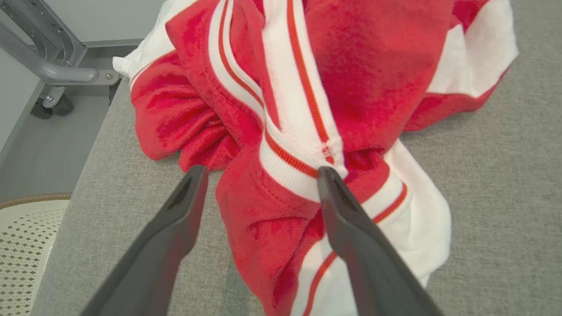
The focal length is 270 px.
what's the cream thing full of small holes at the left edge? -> It looks like a perforated basket, only partly in view.
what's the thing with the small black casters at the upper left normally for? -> Supporting and rolling furniture around
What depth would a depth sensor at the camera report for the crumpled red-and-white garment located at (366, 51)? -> 11.3 cm.
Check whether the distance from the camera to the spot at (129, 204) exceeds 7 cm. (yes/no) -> Yes.
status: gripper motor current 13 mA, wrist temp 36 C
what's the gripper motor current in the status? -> The gripper motor current is 13 mA.
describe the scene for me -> A crumpled red and white garment lies on a grey fabric-like surface, with two dark gripper fingers reaching in from the bottom. At the left there's part of a cream perforated container with a tan rim, and a grey metal base on casters stands on the floor behind.
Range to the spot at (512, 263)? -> 14.5 cm.
